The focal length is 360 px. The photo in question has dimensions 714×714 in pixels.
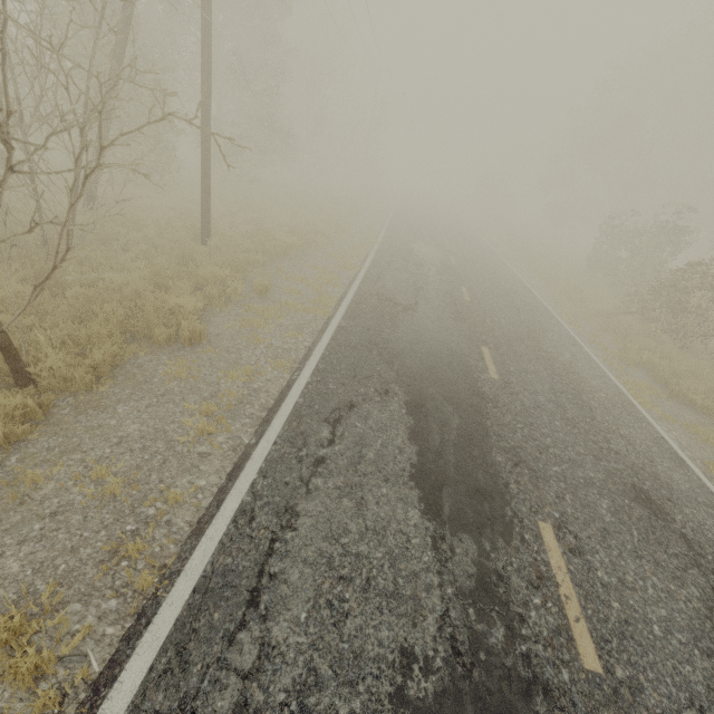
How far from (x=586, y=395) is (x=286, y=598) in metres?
7.52

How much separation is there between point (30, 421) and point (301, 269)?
835cm

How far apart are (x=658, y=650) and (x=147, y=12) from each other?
2673cm

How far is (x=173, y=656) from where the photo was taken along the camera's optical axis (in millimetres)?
2666

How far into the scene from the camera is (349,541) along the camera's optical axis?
3.70 meters

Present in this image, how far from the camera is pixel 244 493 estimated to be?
397 cm

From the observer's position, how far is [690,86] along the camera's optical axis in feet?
93.2

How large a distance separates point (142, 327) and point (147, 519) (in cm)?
389

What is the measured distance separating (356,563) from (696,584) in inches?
163

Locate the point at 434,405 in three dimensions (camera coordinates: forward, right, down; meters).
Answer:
(6.12, 1.33, 0.83)

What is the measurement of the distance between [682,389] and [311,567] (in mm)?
10919

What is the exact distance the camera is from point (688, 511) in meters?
5.36

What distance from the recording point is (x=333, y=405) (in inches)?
220

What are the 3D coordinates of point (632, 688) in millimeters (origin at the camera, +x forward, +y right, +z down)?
(3080, 2373, 2864)

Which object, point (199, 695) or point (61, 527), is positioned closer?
point (199, 695)

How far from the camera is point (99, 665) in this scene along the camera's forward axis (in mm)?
2621

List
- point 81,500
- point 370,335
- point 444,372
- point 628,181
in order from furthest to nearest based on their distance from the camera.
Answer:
point 628,181 > point 370,335 > point 444,372 > point 81,500

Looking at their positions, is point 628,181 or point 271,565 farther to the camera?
point 628,181

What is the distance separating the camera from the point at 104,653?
2684mm

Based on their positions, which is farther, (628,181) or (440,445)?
(628,181)

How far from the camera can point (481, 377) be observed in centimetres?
736

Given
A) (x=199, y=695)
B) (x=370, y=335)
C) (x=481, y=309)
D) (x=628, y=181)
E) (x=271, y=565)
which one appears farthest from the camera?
(x=628, y=181)

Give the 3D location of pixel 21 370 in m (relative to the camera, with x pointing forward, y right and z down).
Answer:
(4.61, -4.33, 0.18)
